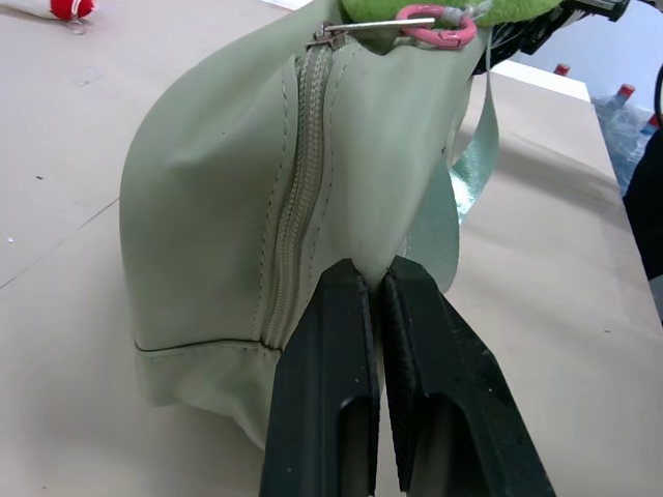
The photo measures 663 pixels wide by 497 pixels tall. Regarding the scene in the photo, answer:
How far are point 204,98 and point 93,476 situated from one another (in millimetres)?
152

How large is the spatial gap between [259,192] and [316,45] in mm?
40

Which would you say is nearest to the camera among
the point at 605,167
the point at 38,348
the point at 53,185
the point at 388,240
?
the point at 388,240

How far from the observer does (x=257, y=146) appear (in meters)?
0.101

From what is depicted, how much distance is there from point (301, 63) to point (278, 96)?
1.0 cm

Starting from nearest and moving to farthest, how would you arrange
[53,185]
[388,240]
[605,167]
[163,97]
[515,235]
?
1. [388,240]
2. [163,97]
3. [53,185]
4. [515,235]
5. [605,167]

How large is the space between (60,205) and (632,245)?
0.440 metres

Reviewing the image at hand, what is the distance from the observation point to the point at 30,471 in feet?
0.516

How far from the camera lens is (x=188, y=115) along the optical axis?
10.9 cm

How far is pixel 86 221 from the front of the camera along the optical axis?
25.3cm

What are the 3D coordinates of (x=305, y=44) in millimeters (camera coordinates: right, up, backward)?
(-8, 55, -109)

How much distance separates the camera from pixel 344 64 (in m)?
0.096

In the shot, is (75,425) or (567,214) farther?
(567,214)

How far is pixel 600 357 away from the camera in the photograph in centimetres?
25.1

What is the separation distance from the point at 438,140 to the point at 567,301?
0.792ft

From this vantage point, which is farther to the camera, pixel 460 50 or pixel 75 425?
pixel 75 425

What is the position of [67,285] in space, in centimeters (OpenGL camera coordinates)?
(-14.4, -2.0, -21.9)

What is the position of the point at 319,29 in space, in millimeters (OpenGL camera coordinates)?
(-4, 60, -111)

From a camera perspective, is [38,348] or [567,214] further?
[567,214]

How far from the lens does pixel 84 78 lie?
37.2cm

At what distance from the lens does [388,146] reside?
89 millimetres

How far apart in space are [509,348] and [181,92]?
220mm

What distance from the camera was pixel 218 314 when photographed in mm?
124
